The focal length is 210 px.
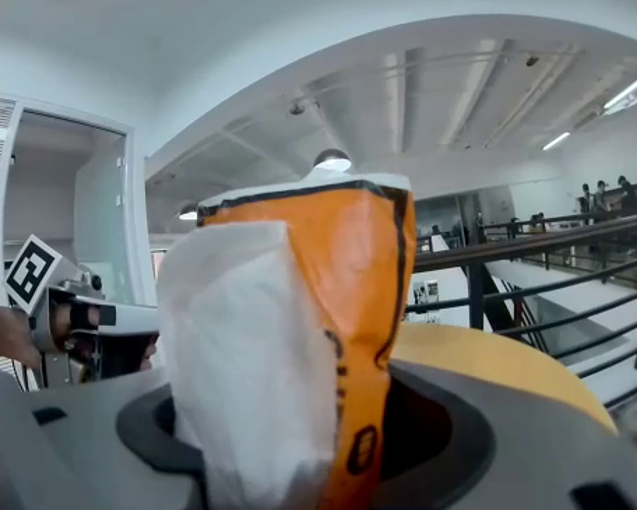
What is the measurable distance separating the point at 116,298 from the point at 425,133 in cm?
611.1

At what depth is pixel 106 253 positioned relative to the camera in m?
1.177

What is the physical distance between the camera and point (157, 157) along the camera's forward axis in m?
1.354

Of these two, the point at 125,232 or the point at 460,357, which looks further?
the point at 125,232

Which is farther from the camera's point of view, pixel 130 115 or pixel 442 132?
pixel 442 132

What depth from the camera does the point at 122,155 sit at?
117.0 cm

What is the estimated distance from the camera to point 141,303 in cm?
120.0

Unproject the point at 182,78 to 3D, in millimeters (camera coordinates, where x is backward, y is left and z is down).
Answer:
(-1259, 1115, -1512)

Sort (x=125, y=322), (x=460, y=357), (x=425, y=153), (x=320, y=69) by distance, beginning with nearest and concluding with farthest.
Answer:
1. (x=125, y=322)
2. (x=460, y=357)
3. (x=320, y=69)
4. (x=425, y=153)

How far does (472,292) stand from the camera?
78.8 cm

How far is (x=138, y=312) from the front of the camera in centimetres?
15.1

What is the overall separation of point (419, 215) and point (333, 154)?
412.5cm

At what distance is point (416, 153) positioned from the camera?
5.132 m

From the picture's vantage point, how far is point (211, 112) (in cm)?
111.4

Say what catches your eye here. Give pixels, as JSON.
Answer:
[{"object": "packet", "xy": [298, 362]}]

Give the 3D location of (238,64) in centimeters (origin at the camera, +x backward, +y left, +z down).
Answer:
(-104.6, 49.7, -125.8)

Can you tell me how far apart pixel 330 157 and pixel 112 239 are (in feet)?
7.730

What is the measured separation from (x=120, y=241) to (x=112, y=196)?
0.380m
